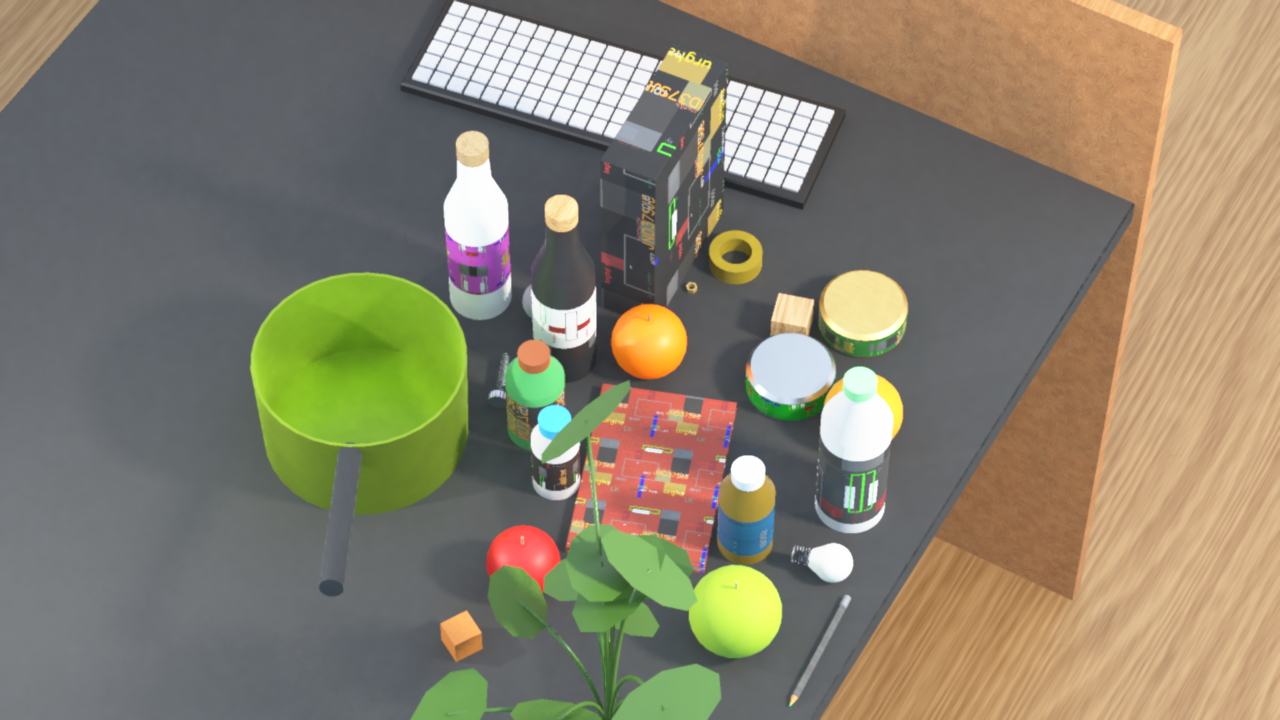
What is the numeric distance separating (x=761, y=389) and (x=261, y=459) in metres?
0.477

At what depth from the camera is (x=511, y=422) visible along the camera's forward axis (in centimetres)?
338.1

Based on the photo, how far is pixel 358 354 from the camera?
346.0 cm

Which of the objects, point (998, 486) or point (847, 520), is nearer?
point (847, 520)

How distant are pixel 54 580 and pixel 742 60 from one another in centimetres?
90.4

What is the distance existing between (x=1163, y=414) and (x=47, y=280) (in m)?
1.455

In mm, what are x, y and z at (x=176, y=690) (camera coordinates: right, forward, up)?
(-418, 3242, -298)

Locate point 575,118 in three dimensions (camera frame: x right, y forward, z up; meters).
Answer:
(-0.065, 3.619, 0.243)

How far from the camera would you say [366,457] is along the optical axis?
3276 mm

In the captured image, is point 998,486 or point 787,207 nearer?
point 787,207

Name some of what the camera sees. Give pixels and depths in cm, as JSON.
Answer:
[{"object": "pencil", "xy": [820, 648], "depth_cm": 326.1}, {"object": "keyboard", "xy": [603, 92], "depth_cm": 364.4}]

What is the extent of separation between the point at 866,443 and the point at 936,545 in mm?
993

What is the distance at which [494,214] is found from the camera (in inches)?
132.94

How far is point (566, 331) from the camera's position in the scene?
337.9 cm

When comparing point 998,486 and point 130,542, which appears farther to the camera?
point 998,486

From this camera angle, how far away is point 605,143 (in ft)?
11.827

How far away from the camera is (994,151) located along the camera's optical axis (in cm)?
361.6

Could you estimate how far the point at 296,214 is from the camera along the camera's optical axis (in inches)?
140.44
